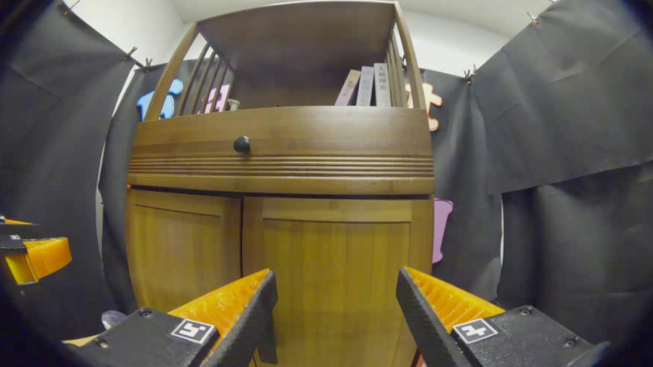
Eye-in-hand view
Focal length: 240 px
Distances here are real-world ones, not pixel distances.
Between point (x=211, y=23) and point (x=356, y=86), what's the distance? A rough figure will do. Best guess: 0.53m.
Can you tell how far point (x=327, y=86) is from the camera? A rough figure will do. Roughly 0.78m.
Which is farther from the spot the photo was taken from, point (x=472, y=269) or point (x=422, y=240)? It's point (x=472, y=269).
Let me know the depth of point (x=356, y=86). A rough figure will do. Close to 0.64m.
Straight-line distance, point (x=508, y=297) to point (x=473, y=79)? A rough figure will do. About 1.31m apart.
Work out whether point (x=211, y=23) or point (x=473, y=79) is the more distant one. The more distant is point (x=473, y=79).
